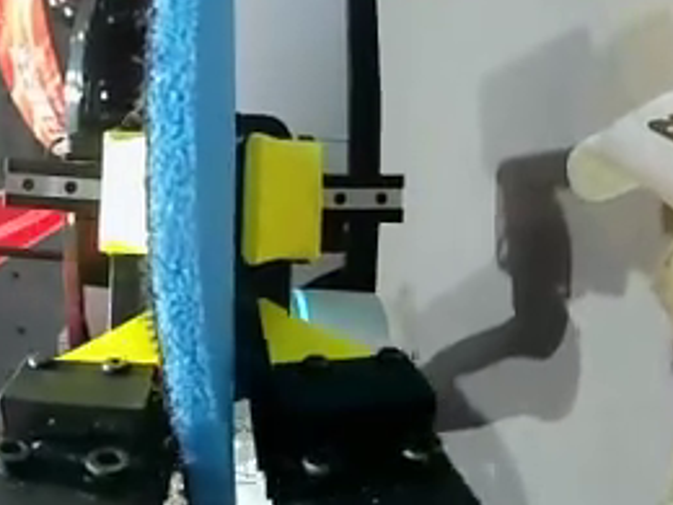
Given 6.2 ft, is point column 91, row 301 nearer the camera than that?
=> no
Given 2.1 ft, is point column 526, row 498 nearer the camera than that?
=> yes
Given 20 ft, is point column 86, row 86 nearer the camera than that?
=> yes
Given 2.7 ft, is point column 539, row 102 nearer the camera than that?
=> yes
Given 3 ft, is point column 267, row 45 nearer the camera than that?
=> no
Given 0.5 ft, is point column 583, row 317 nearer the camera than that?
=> no
